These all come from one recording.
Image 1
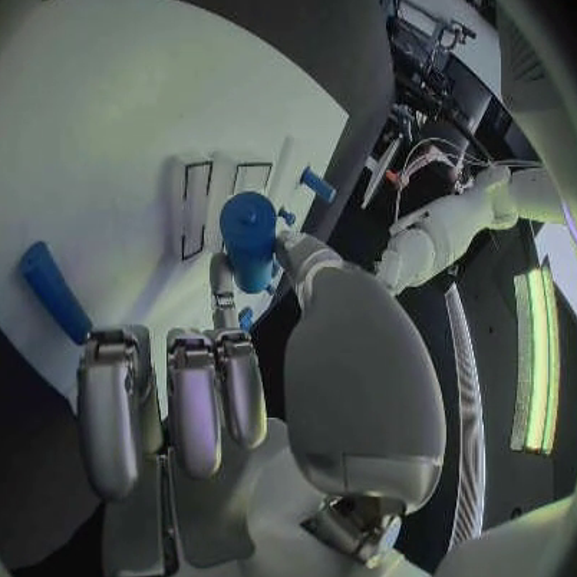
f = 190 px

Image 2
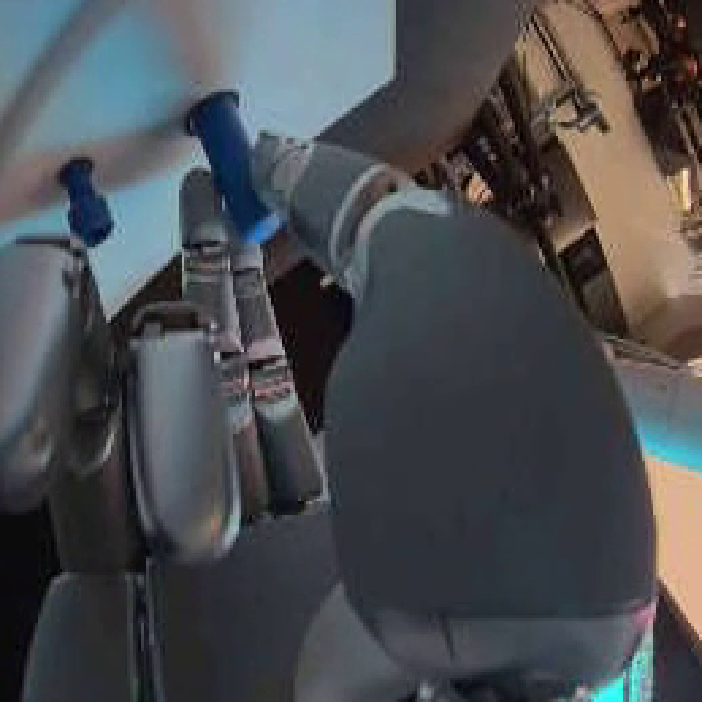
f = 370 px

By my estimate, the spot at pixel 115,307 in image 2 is 0.233 metres from the camera.
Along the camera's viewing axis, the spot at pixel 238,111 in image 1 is 0.105 metres out.
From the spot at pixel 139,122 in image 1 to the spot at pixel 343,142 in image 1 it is 0.328 metres.
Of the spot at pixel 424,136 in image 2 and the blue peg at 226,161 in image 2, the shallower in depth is the blue peg at 226,161 in image 2.
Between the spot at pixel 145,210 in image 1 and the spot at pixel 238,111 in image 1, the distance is 0.077 metres.
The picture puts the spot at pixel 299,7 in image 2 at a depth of 0.099 metres.
